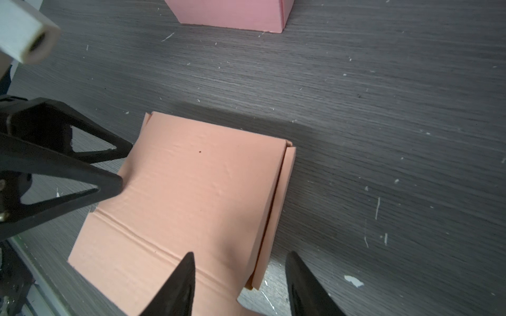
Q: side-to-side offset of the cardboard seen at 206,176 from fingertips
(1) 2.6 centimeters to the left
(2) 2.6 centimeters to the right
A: 1
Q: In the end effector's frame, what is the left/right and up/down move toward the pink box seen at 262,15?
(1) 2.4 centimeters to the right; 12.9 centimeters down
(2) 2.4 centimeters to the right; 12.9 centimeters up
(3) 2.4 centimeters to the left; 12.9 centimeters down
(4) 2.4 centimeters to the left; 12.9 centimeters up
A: 2
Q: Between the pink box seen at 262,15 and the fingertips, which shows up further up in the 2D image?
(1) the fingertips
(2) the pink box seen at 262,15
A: 2
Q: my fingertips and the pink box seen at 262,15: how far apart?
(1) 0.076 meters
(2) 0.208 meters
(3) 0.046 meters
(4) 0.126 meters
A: 2
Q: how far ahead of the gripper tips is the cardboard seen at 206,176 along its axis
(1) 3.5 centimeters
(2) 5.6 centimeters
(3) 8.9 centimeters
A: 2
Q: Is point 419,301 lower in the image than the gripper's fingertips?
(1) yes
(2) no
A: 1
